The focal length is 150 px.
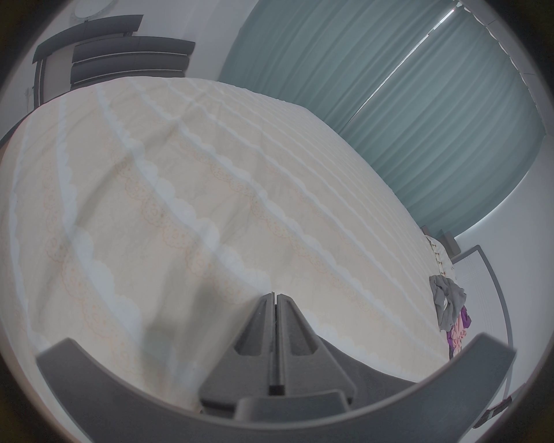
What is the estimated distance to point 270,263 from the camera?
12.8cm

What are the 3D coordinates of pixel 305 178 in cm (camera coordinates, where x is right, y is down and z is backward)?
(4.8, -7.4, -24.8)

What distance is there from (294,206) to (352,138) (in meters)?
1.46

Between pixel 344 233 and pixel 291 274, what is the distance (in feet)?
0.42

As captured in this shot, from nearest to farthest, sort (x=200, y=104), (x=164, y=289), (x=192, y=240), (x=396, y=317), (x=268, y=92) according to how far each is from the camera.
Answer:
(x=164, y=289), (x=192, y=240), (x=396, y=317), (x=200, y=104), (x=268, y=92)

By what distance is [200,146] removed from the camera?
0.523ft

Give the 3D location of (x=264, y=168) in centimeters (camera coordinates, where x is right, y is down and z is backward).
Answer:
(-1.8, -7.3, -19.9)

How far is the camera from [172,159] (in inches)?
5.06

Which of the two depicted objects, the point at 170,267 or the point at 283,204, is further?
the point at 283,204

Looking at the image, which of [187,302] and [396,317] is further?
[396,317]

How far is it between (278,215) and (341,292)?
0.11 metres

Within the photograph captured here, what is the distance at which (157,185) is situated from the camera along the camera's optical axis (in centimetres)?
10.7

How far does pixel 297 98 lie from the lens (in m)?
1.27

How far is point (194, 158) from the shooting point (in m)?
0.14

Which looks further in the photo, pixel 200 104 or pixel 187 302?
pixel 200 104

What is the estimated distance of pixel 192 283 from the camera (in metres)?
0.09

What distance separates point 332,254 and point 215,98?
1.330 feet

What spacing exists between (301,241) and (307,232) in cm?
2.0

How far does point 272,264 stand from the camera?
128mm

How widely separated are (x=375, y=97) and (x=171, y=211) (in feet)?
5.48

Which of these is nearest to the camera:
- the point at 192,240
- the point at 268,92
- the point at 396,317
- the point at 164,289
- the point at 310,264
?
the point at 164,289

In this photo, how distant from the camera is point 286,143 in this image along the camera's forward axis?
299 millimetres

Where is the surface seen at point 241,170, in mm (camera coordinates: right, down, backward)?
(-43, -62, -172)
